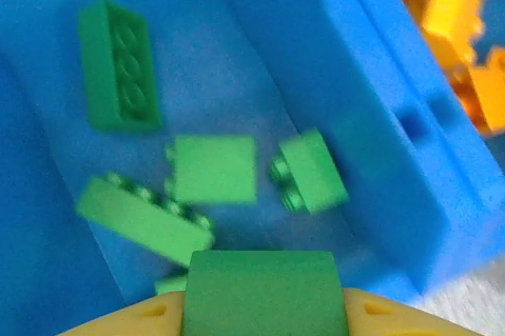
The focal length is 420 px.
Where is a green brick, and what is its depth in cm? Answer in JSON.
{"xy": [265, 329], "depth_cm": 7.3}
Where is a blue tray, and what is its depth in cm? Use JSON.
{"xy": [368, 117], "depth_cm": 13.7}
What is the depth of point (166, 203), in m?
0.197
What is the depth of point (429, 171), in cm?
12.2
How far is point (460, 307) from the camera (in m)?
0.227
